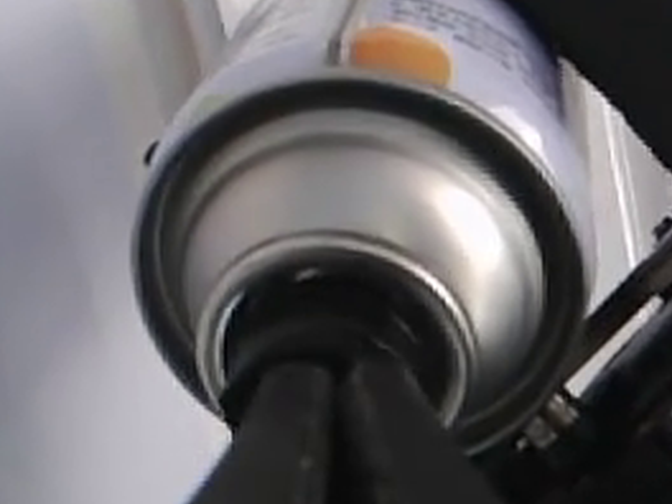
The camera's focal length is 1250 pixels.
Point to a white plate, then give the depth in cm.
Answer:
Not in view
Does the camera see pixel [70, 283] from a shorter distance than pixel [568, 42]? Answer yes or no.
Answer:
No
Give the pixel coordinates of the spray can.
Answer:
[400, 215]
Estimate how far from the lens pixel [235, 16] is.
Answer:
29.4 cm
